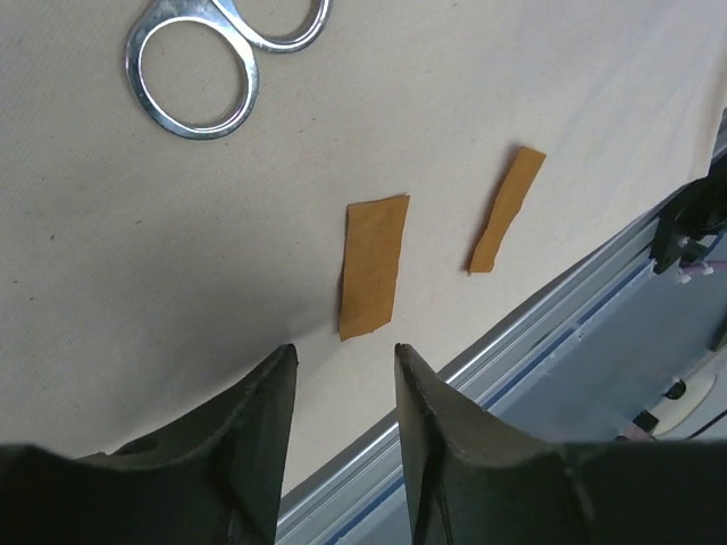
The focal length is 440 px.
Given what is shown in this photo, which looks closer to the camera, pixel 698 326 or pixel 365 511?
pixel 365 511

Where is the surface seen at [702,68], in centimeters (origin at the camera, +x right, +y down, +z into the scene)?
(17.2, -10.7, 22.6)

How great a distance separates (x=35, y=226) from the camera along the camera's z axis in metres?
0.09

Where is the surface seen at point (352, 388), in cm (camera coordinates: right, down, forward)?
(-0.8, 4.9, 19.4)

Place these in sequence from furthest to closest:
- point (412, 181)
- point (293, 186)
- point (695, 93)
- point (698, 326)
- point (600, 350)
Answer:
point (698, 326) → point (600, 350) → point (695, 93) → point (412, 181) → point (293, 186)

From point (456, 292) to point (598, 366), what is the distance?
0.915ft

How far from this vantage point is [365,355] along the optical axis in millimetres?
186

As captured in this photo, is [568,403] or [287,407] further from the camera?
[568,403]

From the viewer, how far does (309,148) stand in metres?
0.12

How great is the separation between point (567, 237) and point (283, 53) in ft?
0.61

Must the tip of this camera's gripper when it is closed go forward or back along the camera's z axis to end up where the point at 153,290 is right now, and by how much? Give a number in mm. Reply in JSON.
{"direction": "back", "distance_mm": 31}

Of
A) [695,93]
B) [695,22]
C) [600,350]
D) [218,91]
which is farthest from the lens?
[600,350]

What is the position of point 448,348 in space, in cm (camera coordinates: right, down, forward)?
(3.9, 3.6, 22.4)

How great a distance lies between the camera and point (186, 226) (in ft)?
0.37

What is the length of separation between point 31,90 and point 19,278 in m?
0.04

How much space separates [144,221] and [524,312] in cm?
21.6

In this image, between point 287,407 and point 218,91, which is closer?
point 218,91

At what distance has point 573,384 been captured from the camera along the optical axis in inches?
15.48

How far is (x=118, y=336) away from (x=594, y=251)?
0.27 m

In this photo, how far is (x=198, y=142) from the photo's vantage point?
0.10 meters

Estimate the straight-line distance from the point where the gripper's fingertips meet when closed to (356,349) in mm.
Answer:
33

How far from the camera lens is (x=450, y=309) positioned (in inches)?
8.13

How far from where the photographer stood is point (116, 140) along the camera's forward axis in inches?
3.71

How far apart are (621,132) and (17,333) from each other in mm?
248

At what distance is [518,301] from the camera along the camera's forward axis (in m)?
0.24

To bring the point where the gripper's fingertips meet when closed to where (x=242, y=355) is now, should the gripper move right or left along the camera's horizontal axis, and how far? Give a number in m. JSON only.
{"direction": "left", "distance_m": 0.035}

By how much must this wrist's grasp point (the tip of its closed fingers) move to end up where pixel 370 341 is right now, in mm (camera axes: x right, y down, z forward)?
(8, 3, 36)
